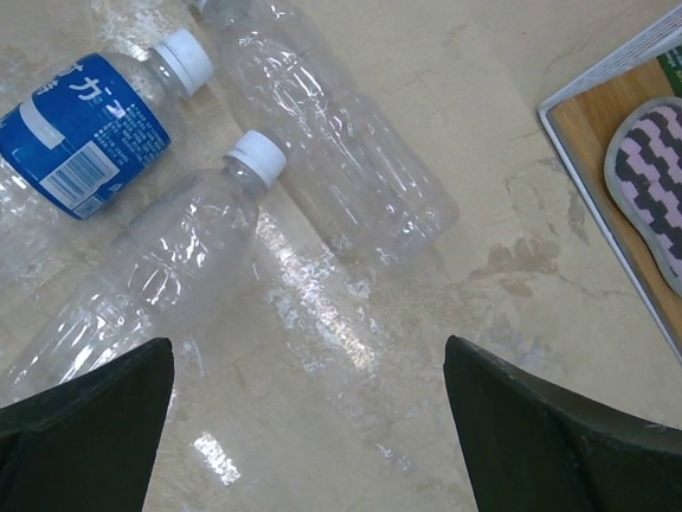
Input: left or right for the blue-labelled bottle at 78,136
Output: Left.
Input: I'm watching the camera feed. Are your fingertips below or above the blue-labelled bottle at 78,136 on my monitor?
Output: Below.
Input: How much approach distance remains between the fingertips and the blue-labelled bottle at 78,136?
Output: About 12.3 cm.
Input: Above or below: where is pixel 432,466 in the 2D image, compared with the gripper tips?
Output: Below.
